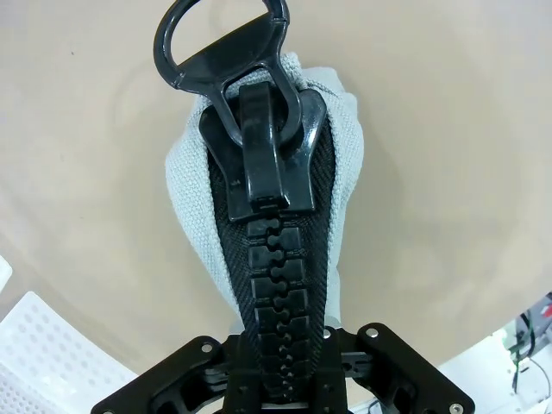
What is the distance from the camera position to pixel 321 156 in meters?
0.08

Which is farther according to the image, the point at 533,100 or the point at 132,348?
the point at 132,348

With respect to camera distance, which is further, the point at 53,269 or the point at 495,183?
the point at 53,269

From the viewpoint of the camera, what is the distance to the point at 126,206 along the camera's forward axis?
0.541ft

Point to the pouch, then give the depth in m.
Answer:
[345,165], 0.083 m

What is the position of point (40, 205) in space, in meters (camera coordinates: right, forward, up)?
(-0.152, 0.162, 0.005)

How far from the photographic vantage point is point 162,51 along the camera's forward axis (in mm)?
76

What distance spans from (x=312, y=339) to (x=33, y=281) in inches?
9.16

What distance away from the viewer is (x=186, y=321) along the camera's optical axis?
0.21 m

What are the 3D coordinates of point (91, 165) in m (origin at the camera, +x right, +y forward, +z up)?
(-0.102, 0.152, 0.027)

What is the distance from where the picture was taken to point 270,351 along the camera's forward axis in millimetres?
77

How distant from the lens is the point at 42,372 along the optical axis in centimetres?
15.8

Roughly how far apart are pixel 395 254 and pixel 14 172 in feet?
0.82

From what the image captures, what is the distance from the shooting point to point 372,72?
0.14 meters

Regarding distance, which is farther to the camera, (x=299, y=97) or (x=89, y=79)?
(x=89, y=79)

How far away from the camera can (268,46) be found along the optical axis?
0.230ft

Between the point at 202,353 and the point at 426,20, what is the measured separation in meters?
0.17

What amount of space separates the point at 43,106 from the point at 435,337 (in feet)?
1.09
